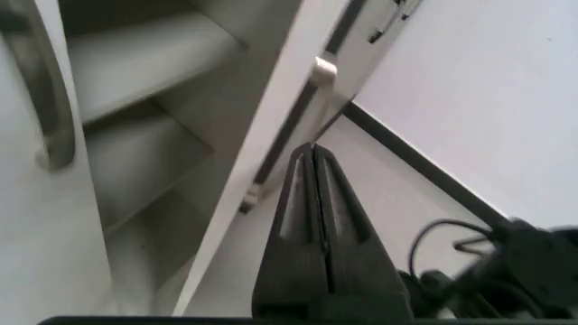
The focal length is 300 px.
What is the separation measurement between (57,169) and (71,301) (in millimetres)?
150

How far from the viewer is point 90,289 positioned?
257mm

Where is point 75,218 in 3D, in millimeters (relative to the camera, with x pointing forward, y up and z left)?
(197, -36, 143)

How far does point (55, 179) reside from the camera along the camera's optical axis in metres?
0.166

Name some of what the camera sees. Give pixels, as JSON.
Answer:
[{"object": "shelves", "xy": [144, 54]}]

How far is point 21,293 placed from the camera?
18.6 cm

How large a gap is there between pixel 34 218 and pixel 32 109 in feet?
0.232

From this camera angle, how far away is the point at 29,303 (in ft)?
0.647

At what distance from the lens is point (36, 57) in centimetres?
12.4

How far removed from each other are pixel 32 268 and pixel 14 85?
12.6 centimetres

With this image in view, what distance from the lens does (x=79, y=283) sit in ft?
0.778

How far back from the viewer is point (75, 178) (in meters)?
0.180

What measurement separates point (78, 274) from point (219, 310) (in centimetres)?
66.0

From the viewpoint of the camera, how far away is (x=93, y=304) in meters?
0.275

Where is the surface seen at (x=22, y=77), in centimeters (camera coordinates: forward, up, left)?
(12.3, 3.8, 11.2)
